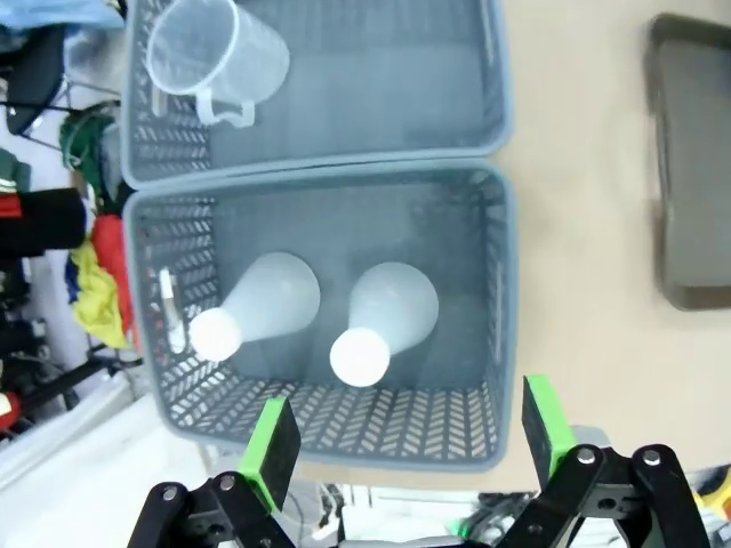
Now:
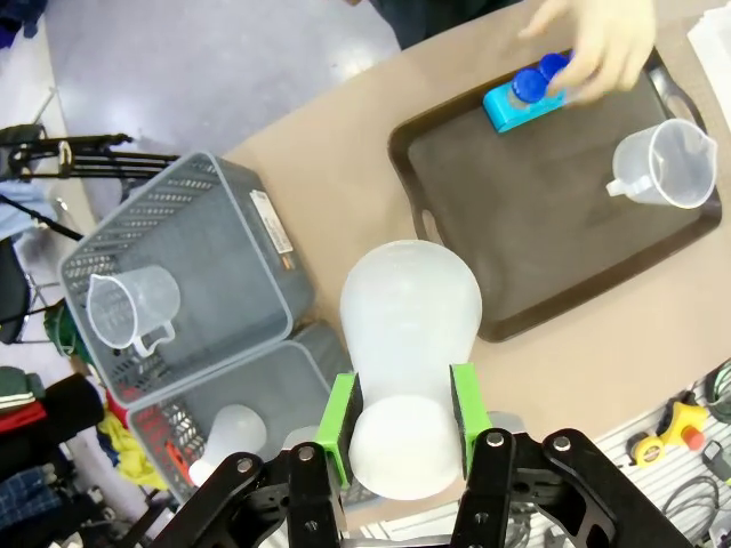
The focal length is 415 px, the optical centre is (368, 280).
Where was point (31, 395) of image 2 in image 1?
[13, 185]
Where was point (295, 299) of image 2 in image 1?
[491, 123]
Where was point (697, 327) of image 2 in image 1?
out of view
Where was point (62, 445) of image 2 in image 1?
[25, 261]
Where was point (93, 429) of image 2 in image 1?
[64, 254]
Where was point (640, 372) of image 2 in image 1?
out of view
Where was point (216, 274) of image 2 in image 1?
[353, 67]
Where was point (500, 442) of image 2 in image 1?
on the gripper
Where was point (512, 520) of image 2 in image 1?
hidden
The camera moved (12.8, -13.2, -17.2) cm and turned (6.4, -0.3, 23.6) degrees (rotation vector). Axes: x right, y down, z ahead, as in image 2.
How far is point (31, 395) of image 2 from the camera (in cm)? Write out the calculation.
In image 1: (13, 185)
Lens distortion: too large to triangulate
Depth by eye: about 93.7 cm
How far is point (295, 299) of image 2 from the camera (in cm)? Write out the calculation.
In image 1: (491, 123)
Lens distortion: too large to triangulate
Depth by eye: about 46.4 cm
